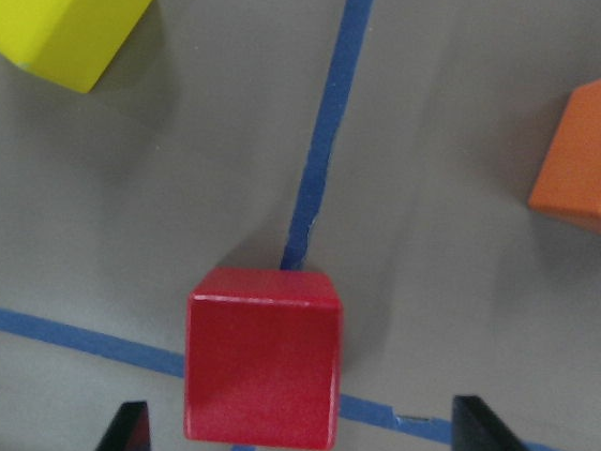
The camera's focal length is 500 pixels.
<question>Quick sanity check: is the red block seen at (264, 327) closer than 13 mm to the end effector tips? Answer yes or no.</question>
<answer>No</answer>
